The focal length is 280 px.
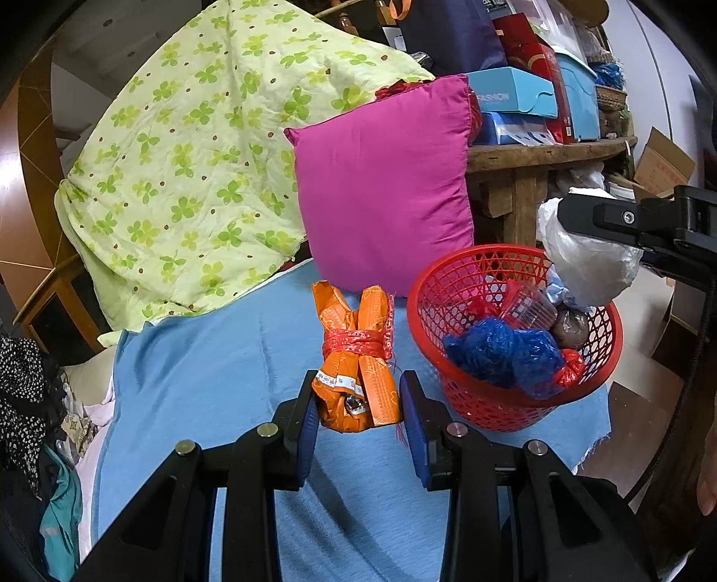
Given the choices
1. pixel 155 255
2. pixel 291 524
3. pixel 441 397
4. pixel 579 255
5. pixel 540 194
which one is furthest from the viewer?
pixel 155 255

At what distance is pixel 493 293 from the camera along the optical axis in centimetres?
34.9

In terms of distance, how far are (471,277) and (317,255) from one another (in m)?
0.326

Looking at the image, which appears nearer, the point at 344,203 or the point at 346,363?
the point at 346,363

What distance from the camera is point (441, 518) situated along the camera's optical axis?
215 millimetres

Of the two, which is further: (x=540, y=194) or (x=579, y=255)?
(x=540, y=194)

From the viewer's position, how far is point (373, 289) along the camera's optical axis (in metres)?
0.136

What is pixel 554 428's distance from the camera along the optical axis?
0.253 meters

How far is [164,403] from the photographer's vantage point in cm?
46.2

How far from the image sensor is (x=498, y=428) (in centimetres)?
25.9

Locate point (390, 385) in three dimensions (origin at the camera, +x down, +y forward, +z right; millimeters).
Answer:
(33, 112, 14)

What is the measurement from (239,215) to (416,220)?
0.781 meters

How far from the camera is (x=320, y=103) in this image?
56.8 centimetres

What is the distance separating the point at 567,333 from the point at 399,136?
0.333m

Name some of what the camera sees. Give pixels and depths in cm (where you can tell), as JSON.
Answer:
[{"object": "magenta pillow", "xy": [386, 188], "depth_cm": 37.8}, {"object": "red mesh basket", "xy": [471, 403]}, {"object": "blue cloth", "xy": [202, 381], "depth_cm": 49.5}, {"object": "green clover quilt", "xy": [202, 157], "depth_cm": 80.9}]

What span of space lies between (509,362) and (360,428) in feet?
0.451

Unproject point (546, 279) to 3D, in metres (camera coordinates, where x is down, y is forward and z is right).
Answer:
(-0.034, 0.280, 0.234)

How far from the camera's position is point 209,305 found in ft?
2.696
